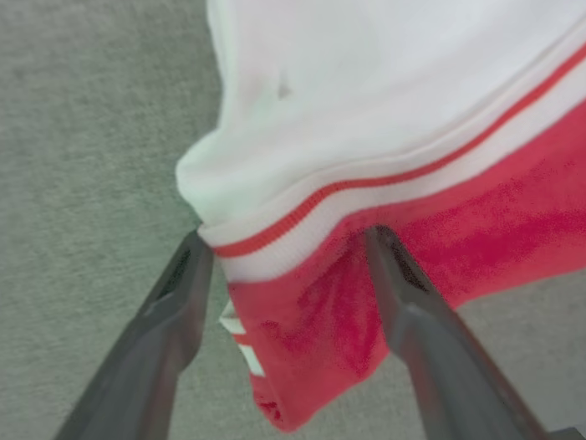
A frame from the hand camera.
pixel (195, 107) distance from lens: 0.093 metres.
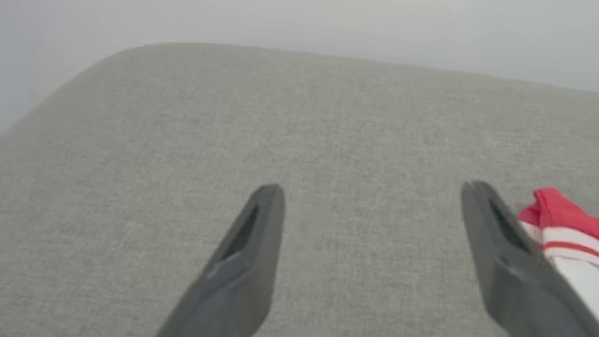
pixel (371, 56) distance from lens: 0.594 metres.
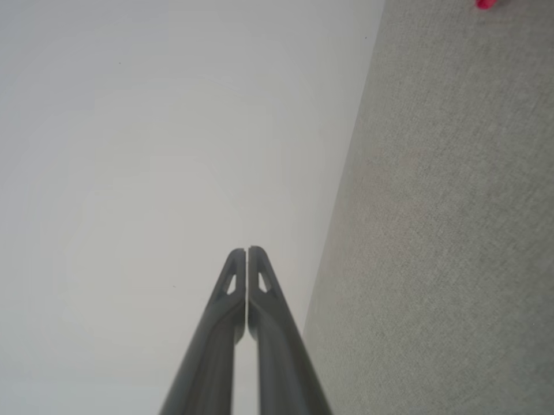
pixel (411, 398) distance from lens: 0.234 metres.
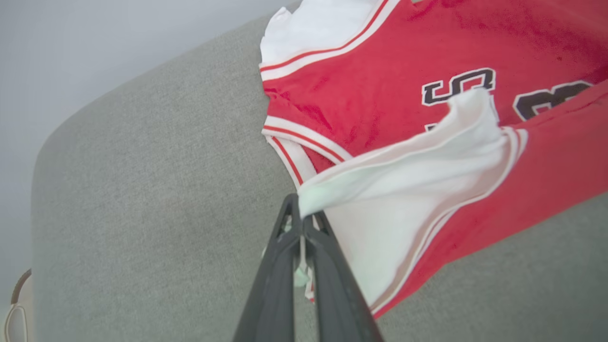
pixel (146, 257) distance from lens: 0.231 metres.
